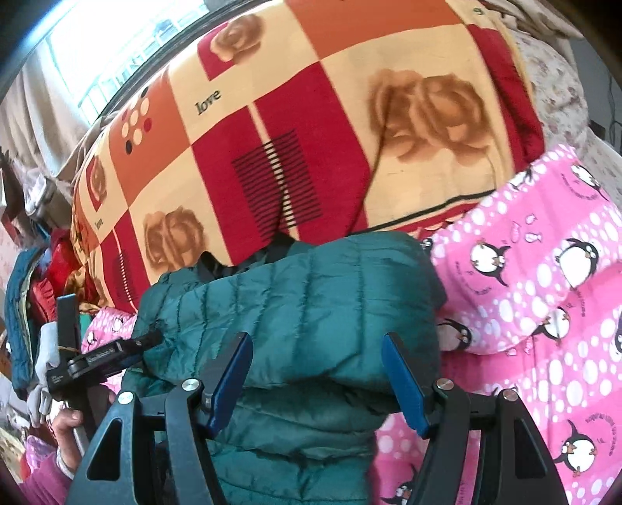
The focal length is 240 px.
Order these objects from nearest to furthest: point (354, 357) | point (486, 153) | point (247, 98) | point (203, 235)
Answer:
point (354, 357) < point (486, 153) < point (247, 98) < point (203, 235)

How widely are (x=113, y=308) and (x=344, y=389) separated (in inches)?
29.21

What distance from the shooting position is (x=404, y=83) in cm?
23.9

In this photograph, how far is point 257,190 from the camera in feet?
1.110

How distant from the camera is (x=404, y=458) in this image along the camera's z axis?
153 millimetres

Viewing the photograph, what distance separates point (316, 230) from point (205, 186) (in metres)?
0.208

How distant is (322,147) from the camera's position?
0.296 metres

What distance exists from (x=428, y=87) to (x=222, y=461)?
0.523 m

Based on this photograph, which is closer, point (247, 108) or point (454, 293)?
point (454, 293)

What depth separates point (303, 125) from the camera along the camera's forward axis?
0.951 feet

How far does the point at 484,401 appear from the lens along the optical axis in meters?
0.062

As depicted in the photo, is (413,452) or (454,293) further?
(454,293)

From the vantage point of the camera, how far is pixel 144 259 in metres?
0.455

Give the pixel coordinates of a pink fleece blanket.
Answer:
(544, 310)

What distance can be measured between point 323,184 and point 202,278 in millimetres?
237

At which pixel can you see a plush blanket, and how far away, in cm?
[311, 116], 28.2 cm

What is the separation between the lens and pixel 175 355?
244 millimetres

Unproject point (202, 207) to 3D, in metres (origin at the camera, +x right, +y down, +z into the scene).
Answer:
(-0.190, -0.117, 0.370)

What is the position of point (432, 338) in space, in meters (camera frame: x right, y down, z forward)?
(0.080, 0.043, 0.143)
